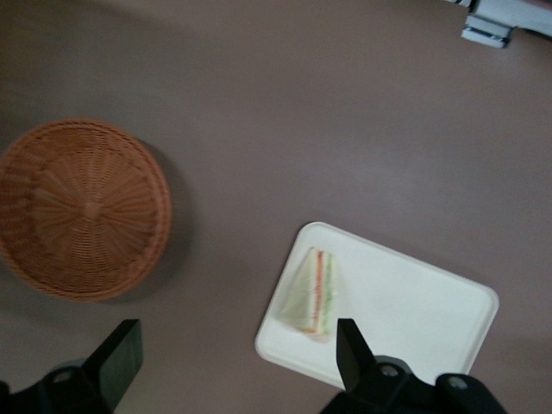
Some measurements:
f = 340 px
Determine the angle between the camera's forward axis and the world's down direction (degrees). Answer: 3
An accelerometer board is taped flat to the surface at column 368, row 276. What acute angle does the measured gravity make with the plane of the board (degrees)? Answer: 89
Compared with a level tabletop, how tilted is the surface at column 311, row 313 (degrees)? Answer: 1
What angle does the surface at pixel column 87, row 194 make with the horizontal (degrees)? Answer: 2
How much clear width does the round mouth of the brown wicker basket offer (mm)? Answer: 273
